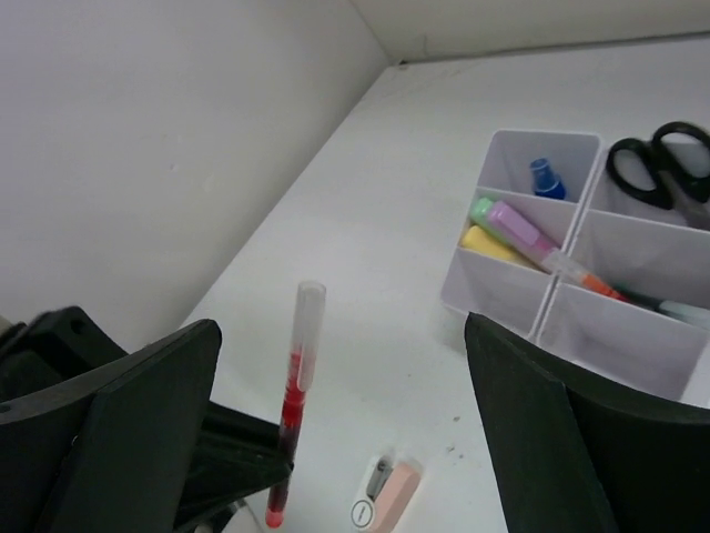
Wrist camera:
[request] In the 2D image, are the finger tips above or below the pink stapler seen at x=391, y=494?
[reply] Above
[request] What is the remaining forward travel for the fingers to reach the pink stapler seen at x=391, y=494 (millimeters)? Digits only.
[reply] 9
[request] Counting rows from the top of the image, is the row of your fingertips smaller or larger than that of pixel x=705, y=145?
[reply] Larger
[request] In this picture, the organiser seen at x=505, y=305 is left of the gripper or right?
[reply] right
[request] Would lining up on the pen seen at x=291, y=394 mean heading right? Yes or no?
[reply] No
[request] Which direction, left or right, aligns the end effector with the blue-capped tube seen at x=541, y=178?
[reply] right
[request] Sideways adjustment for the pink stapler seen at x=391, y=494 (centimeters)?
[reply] 3.4 right
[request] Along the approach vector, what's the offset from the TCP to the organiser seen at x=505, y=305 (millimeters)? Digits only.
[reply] 155
